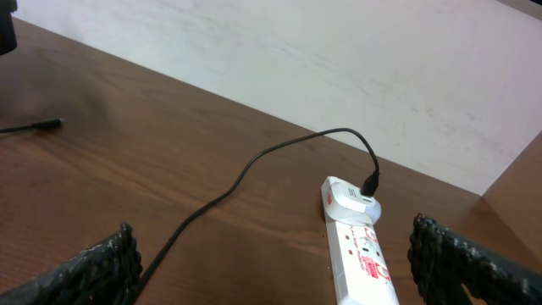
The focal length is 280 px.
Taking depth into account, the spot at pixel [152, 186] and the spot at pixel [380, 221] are 33.3 cm apart.
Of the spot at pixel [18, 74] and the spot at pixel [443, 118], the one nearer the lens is the spot at pixel [18, 74].
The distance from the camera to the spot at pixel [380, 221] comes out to 42.5 cm.
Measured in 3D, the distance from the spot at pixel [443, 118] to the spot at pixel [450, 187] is 16.7 cm.
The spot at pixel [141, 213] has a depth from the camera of 28.8 cm.
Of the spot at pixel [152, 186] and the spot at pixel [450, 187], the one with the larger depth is the spot at pixel [450, 187].
